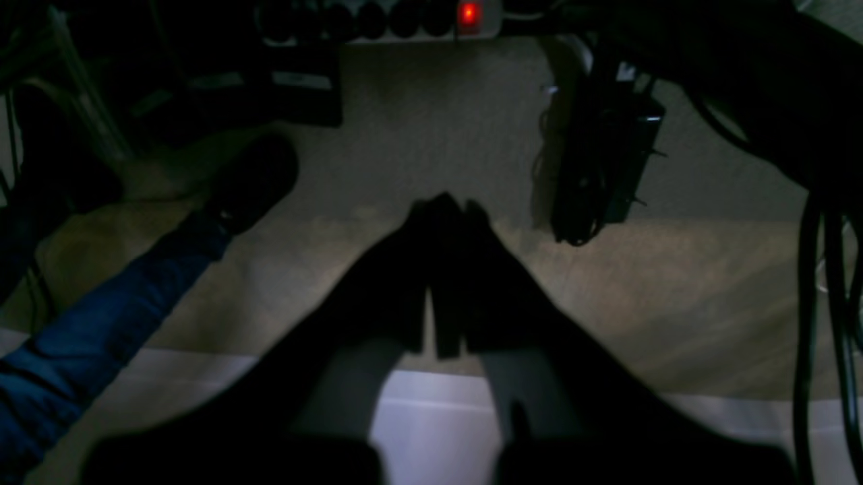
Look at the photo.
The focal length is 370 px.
Prompt: How far is the blue-trousered leg @ x=102, y=323 to the dark shoe @ x=253, y=178? Answer in mm.
Response: Approx. 298 mm

Prompt: Which one is more in the foreground, the dark shoe @ x=253, y=178 or the blue-trousered leg @ x=102, y=323?
Response: The blue-trousered leg

Prompt: How wide should I open the fingers to get around the dark shoe @ x=253, y=178? Answer in mm.
Response: Approx. 107 mm

Prompt: So how long's the dark shoe @ x=253, y=178? Answer in mm.
Response: Approx. 190 mm

